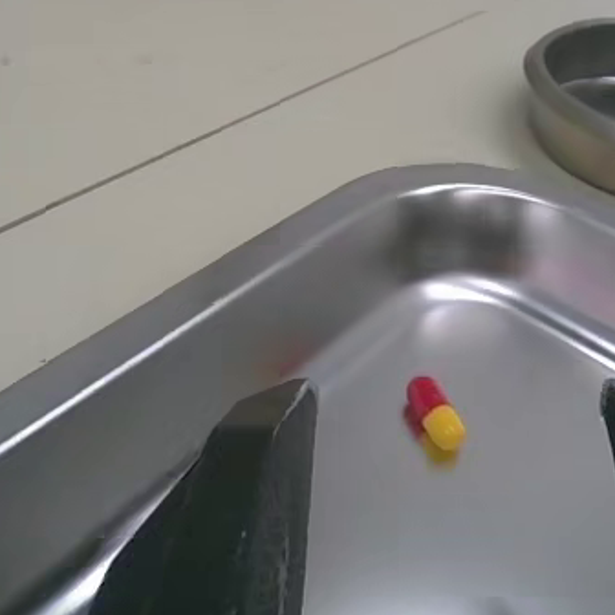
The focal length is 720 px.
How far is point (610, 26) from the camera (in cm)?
26.2
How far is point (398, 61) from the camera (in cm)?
29.2
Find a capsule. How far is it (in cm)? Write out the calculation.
Location: (431, 410)
Edge pixels: (412, 382), (457, 449)
Apparent span = √((457 - 412)² + (449 - 382)²) = 81 px
Actual span ≈ 1.8 cm
Depth = focal length × actual span / apparent span = 720 × 1.8 / 81 = 16.0 cm
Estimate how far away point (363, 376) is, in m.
0.170
